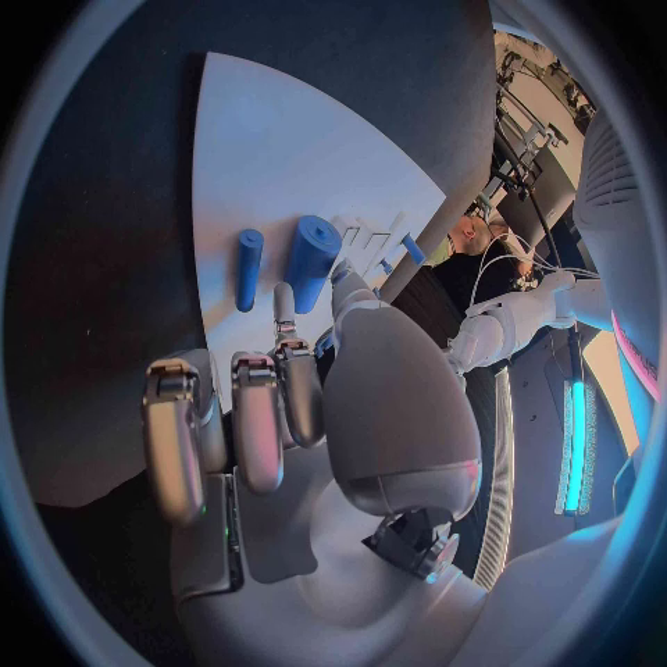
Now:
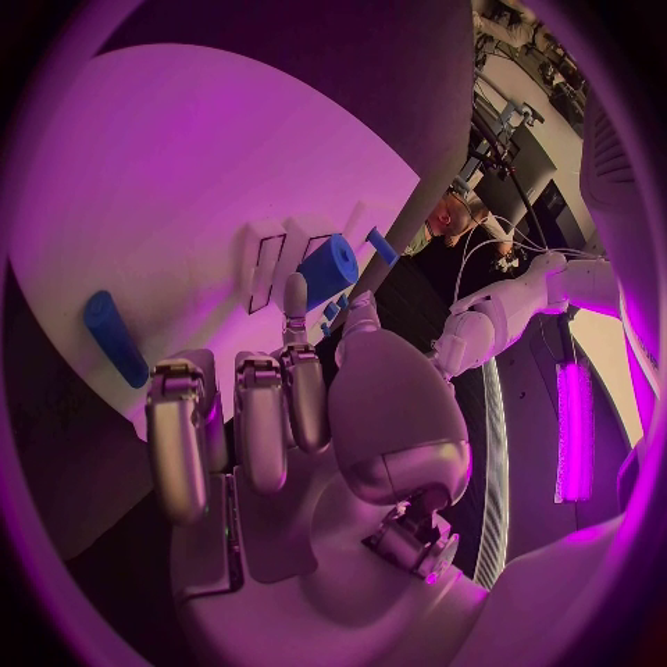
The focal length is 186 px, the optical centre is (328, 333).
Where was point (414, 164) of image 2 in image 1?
[441, 184]
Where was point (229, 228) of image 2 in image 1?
[326, 215]
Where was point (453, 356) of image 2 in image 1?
[466, 350]
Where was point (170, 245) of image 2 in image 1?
[294, 214]
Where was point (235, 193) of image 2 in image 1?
[336, 193]
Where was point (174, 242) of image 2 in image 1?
[297, 213]
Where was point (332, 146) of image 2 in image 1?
[391, 172]
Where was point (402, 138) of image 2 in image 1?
[434, 166]
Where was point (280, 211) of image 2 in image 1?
[354, 211]
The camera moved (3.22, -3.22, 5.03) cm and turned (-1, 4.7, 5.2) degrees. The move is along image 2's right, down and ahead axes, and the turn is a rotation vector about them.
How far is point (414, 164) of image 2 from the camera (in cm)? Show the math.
Match in image 1: (441, 184)
Lens distortion: too large to triangulate
Depth ~ 19.8 cm
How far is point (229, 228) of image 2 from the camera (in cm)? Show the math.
Match in image 1: (326, 215)
Lens distortion: too large to triangulate
Depth ~ 8.4 cm
